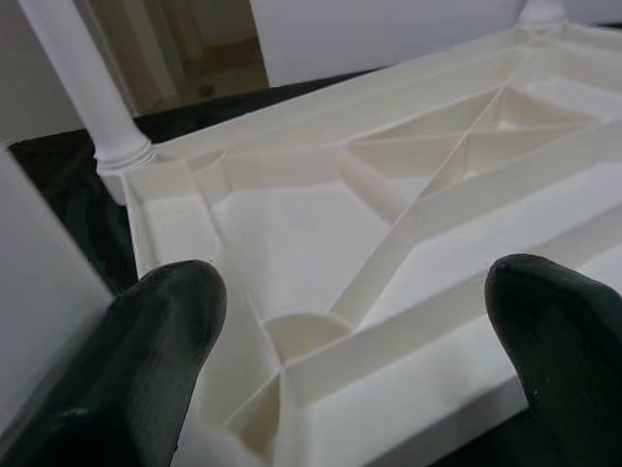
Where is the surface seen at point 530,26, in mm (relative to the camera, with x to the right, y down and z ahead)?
(229, -216, 464)

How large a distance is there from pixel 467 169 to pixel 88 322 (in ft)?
0.86

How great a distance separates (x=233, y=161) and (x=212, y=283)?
0.805 feet

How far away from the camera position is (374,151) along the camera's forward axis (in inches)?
11.78

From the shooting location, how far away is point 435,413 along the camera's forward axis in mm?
148

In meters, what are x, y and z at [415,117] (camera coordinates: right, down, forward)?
(0.079, -0.087, 0.334)

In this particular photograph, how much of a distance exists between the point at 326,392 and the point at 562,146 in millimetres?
197

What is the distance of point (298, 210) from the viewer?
29.3 centimetres

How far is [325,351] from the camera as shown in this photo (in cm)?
15.7

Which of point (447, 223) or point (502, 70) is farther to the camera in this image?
point (502, 70)

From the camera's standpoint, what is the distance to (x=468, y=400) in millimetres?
149

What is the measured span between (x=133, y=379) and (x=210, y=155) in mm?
300

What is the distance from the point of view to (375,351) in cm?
16.7

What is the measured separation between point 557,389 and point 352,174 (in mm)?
231

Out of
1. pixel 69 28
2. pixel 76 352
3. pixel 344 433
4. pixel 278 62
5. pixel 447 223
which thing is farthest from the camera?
pixel 278 62

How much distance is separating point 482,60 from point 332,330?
33.5 centimetres

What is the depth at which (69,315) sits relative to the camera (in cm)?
7.6

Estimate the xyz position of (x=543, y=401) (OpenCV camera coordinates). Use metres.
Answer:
(0.042, 0.031, 0.079)

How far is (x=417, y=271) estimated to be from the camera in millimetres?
214

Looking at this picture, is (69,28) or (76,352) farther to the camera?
(69,28)

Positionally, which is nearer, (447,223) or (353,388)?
(353,388)

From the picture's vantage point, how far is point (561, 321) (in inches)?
2.85

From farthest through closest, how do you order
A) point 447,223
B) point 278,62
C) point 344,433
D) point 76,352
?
point 278,62 > point 447,223 > point 344,433 > point 76,352
